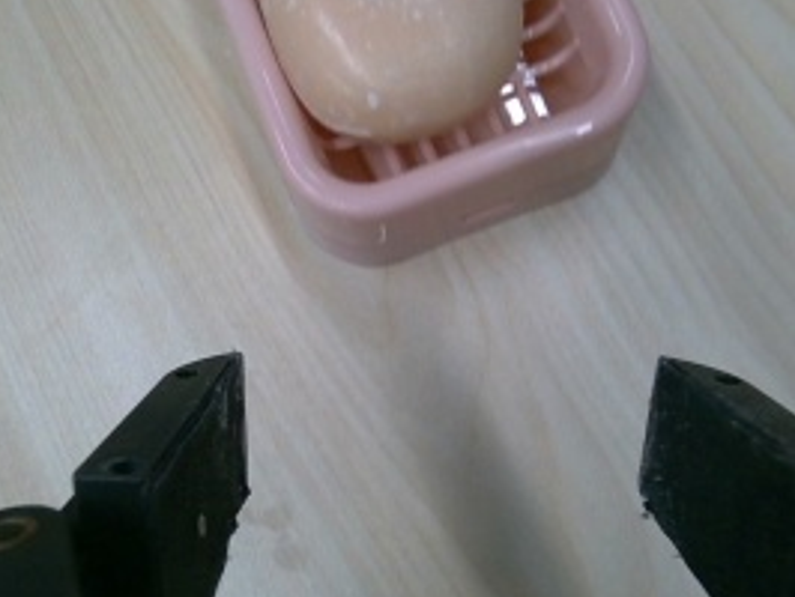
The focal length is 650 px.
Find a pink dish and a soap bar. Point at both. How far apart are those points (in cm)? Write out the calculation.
Pink dish: at (390, 198), depth ≈ 14.0 cm
Soap bar: at (398, 58), depth ≈ 13.5 cm
Difference across the image ≈ 2.8 cm
Depth difference = 14.0 − 13.5 = 0.5 cm
Total distance = √(difference across the image² + depth difference²) = √(2.8² + 0.5²) = 2.8 cm
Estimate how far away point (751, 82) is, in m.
0.172
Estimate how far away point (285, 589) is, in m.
0.162
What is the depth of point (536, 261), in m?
0.169
